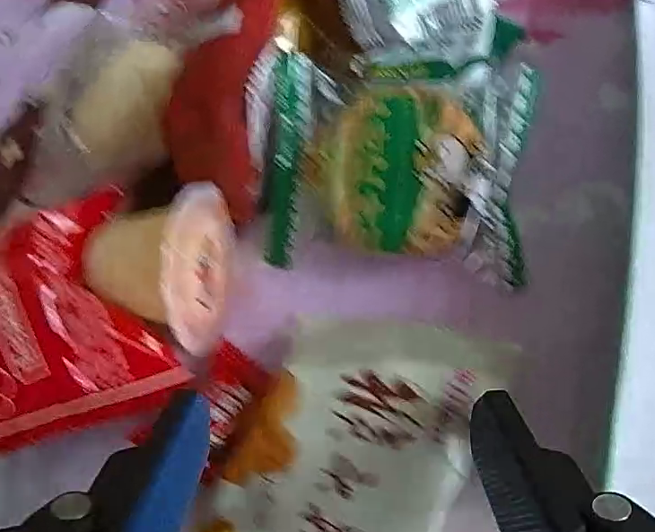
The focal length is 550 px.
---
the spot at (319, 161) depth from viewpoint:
6.3 in.
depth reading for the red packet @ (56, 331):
5.4 in.
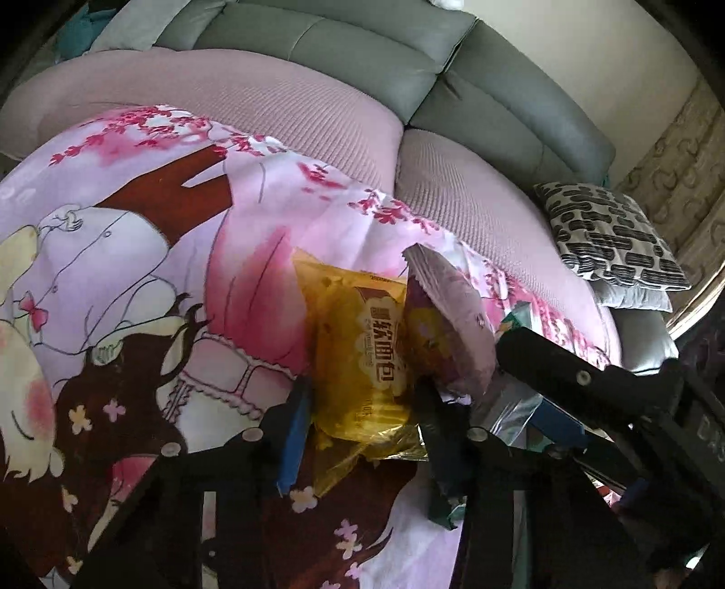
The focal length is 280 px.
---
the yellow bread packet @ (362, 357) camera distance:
4.3 in.
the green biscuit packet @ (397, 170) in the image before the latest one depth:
5.9 in.
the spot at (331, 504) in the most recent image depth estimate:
4.1 in.
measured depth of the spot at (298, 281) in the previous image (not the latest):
6.8 in.
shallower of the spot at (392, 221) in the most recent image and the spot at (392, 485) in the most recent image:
The spot at (392, 485) in the most recent image.
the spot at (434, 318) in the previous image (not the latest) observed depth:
6.1 in.
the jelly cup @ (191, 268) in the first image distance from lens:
6.0 in.
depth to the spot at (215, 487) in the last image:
2.1 in.
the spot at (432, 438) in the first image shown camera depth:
5.2 in.
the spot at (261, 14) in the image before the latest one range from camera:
5.5 in.
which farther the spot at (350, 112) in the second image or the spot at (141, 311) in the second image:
The spot at (350, 112) in the second image.
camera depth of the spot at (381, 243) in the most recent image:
8.3 in.
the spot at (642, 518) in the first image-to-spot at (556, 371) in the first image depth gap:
2.9 in.
